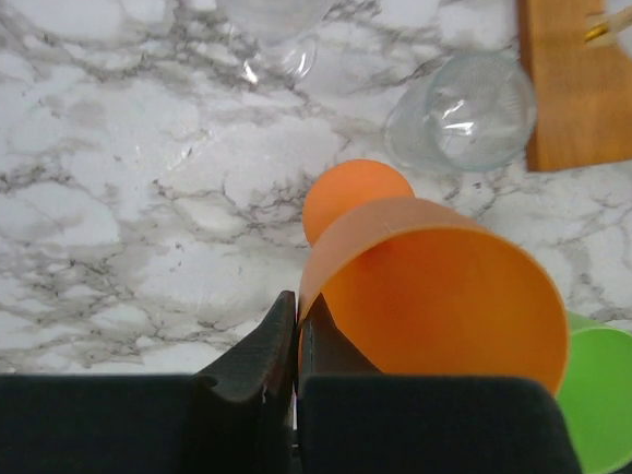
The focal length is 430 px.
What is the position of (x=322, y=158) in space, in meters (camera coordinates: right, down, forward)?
(0.005, -0.064, 0.352)

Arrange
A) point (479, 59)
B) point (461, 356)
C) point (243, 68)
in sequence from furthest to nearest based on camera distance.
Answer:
point (243, 68) → point (479, 59) → point (461, 356)

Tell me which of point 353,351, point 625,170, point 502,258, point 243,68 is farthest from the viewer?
point 625,170

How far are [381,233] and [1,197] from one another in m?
0.339

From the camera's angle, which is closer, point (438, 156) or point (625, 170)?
point (438, 156)

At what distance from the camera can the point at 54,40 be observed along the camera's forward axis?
32.4cm

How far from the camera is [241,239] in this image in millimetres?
353

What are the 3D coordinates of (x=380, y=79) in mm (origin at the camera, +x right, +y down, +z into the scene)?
(53, -128, 349)

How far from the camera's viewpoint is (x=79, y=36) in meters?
0.325

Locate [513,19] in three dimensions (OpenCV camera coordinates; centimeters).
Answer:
(16.5, -18.1, 35.4)

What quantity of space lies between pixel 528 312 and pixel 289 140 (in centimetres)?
25.0

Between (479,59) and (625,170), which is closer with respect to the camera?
(479,59)

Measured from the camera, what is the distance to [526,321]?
141 mm

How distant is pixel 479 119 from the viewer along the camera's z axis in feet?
0.902

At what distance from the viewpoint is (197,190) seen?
0.345 meters

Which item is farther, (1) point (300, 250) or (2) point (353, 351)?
(1) point (300, 250)

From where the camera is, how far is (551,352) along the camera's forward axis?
0.129 m

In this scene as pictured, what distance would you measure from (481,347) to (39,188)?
1.108 feet

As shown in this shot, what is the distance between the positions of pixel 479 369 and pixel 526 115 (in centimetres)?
16.8

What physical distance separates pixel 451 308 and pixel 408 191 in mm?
110

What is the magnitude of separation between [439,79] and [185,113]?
7.70 inches

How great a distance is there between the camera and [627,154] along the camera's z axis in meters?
0.355

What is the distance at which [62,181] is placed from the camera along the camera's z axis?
33.5 cm
